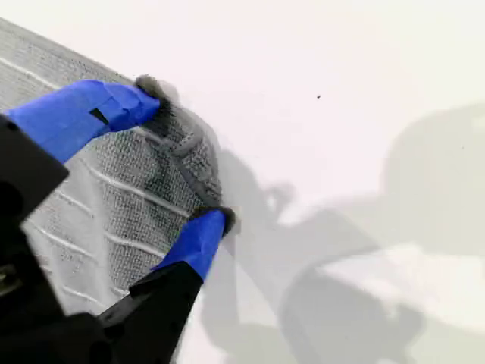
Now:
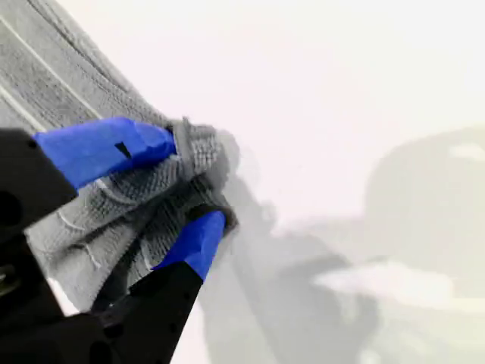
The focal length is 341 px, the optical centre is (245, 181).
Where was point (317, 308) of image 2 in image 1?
out of view
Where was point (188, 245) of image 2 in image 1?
on the gripper
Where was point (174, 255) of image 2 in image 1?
on the gripper
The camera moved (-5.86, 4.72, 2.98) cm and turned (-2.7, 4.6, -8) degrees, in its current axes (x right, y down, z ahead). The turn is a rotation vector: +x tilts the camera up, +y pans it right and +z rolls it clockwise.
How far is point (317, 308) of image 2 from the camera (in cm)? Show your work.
Same point in image 1: out of view, so can't triangulate
Estimated depth ~ 15.5 cm
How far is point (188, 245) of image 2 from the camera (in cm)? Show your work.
Same point in image 1: it moves with the camera, so can't triangulate
Estimated depth ~ 12.3 cm
